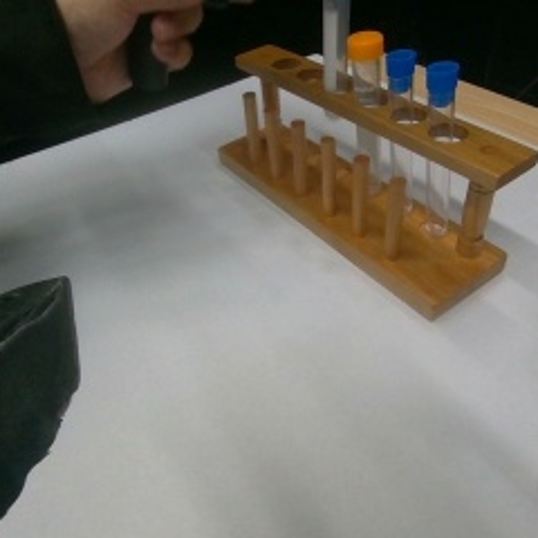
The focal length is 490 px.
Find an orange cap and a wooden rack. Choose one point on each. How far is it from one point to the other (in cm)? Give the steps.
Orange cap: pixel (364, 41), depth ≈ 28.1 cm
Wooden rack: pixel (431, 267), depth ≈ 29.6 cm
Gap across the image ≈ 13.8 cm
Depth gap = 29.6 − 28.1 = 1.5 cm
Distance = √(gap across the image² + depth gap²) = √(13.8² + 1.5²) = 13.9 cm
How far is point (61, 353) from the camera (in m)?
0.08
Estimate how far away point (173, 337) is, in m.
0.30
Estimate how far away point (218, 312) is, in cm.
30.7
